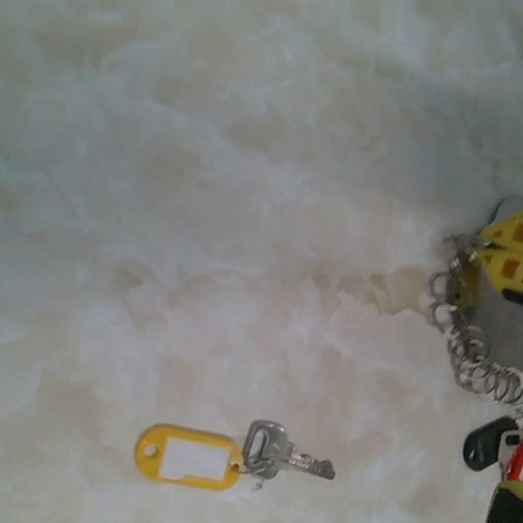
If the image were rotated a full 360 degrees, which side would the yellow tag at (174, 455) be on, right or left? left
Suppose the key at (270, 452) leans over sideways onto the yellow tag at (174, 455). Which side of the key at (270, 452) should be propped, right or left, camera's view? left
